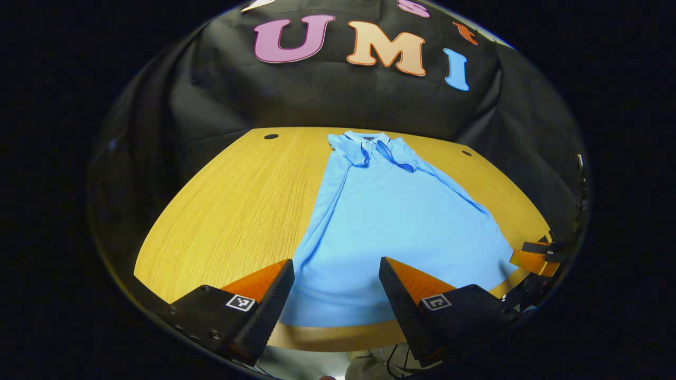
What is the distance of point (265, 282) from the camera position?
0.320 ft

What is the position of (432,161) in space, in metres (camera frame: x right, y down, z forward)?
(0.286, -0.113, 0.449)

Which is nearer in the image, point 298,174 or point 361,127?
point 298,174

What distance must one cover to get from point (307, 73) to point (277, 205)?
1.880 ft

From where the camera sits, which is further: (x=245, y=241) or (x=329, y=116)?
(x=329, y=116)

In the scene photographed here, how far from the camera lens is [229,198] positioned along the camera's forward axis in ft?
0.870

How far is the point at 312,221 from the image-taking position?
23.7 centimetres

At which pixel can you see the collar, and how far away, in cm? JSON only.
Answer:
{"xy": [370, 141], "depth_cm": 48.8}

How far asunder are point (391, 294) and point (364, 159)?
33.1cm

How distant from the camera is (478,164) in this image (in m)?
0.468

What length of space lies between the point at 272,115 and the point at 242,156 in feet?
1.026

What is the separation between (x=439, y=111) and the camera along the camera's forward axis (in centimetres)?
56.3

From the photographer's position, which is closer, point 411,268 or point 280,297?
point 280,297

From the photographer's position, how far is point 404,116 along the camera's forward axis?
0.602 m

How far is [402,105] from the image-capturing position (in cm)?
57.1

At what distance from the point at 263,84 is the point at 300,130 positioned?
0.280 meters

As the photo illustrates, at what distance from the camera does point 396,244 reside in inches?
8.30

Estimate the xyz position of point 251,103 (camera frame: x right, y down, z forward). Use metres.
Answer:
(-0.352, -0.417, 0.529)
